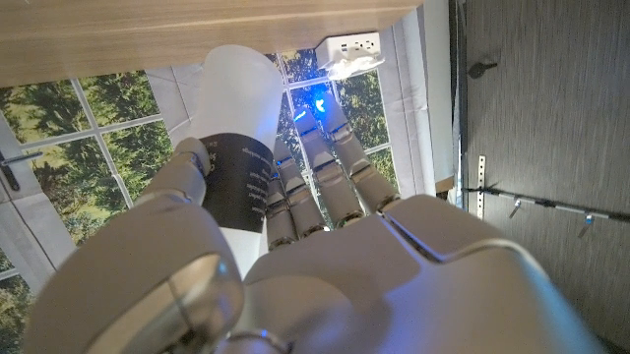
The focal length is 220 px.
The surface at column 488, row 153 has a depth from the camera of 655 millimeters.
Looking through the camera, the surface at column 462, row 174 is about 708 millimeters away.
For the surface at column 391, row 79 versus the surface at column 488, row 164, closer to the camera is the surface at column 391, row 79.
